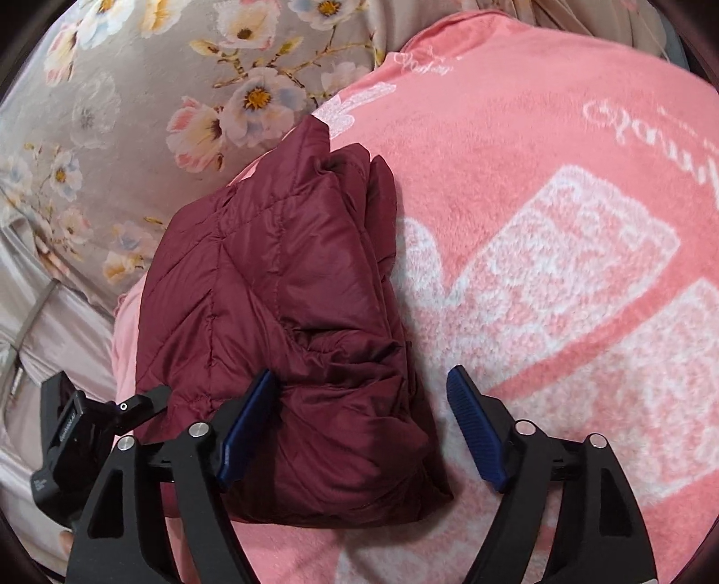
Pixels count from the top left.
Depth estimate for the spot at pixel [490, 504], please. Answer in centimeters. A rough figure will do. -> 8 centimeters
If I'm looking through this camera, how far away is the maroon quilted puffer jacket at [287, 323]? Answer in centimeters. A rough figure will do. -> 12 centimeters
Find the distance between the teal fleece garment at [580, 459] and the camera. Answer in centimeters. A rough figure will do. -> I don't see the teal fleece garment anywhere in the frame.
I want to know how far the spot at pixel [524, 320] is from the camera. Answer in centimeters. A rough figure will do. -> 11 centimeters
